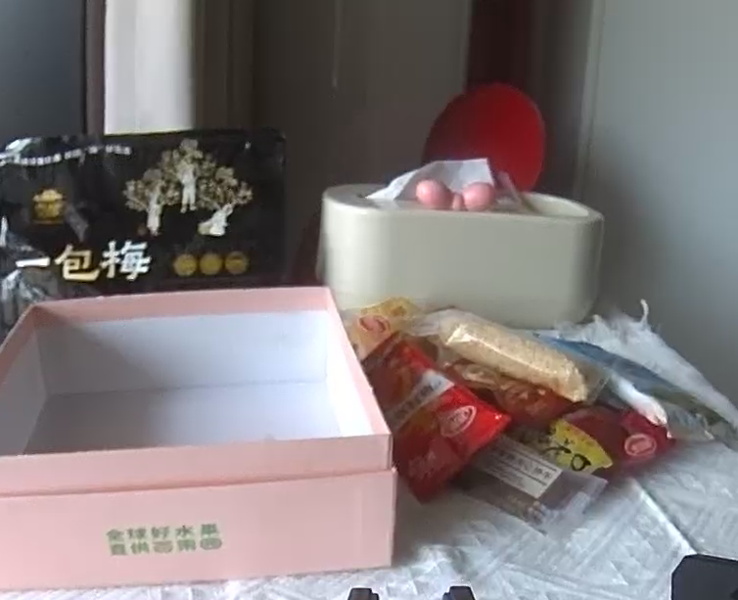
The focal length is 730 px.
Q: Estimate depth: the surface at (532,69). Give it in m.
A: 1.332
Q: Distance of the surface at (209,207) from the lens (m)?
A: 0.565
Q: What distance separates the surface at (737,369) from the camera (m)?
A: 1.249
Q: Could you work out the distance between the surface at (0,530) and the surface at (550,66) (m)?
A: 1.202
Q: From the camera's point of view, how much farther is the surface at (550,66) than the surface at (0,530) (m)?
A: 0.976
Q: Is the surface at (236,124) more than 1 m from where the picture was taken? Write 1 for yes and 0 for no.
A: 0
